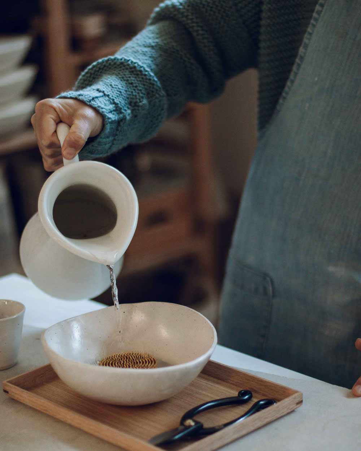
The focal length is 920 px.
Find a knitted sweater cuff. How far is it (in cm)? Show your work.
Pixel: (120, 103)
Endpoints: (117, 56), (122, 147)
Apparent size = sqrt((122 - 117)**2 + (147 - 56)**2) = 91 px
True size ~ 13.3 cm
Depth = focal length * true size / apparent size = 920 * 13.3 / 91 = 134.5 cm
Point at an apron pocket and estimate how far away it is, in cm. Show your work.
Pixel: (245, 308)
Endpoints: (244, 264), (247, 353)
Apparent size = sqrt((247 - 244)**2 + (353 - 264)**2) = 89 px
True size ~ 14.7 cm
Depth = focal length * true size / apparent size = 920 * 14.7 / 89 = 152.0 cm
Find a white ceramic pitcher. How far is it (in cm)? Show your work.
Pixel: (78, 254)
Endpoints: (57, 296), (99, 162)
Apparent size = sqrt((99 - 57)**2 + (296 - 162)**2) = 140 px
True size ~ 18.5 cm
Depth = focal length * true size / apparent size = 920 * 18.5 / 140 = 121.6 cm
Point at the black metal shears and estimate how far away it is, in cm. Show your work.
Pixel: (198, 427)
Endpoints: (149, 442), (272, 399)
Apparent size = sqrt((272 - 149)**2 + (442 - 399)**2) = 130 px
True size ~ 15.0 cm
Depth = focal length * true size / apparent size = 920 * 15.0 / 130 = 106.2 cm
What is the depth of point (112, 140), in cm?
132.1
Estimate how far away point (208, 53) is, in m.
1.440
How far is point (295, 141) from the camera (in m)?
1.411
